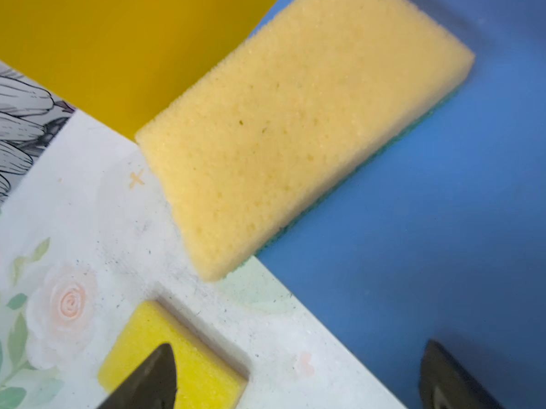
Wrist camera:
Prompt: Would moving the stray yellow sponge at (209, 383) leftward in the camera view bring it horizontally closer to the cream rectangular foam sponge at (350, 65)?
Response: No.

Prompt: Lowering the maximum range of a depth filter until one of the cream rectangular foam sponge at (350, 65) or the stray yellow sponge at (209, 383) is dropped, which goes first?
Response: The stray yellow sponge.

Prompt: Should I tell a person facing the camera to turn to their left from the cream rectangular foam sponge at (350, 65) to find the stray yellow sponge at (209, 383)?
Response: No.

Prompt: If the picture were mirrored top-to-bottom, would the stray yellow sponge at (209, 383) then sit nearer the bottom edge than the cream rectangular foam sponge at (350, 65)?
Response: No.

